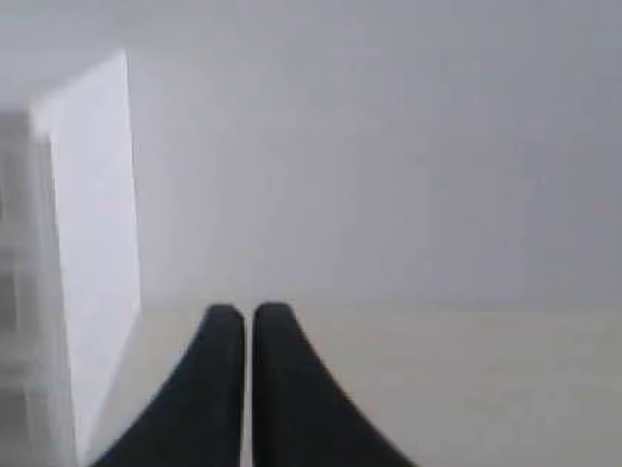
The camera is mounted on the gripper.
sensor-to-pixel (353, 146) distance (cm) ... 66.8
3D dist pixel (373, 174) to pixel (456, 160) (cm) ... 7.6
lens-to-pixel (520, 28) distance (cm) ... 63.3
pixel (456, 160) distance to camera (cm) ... 67.5
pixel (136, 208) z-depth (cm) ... 68.8
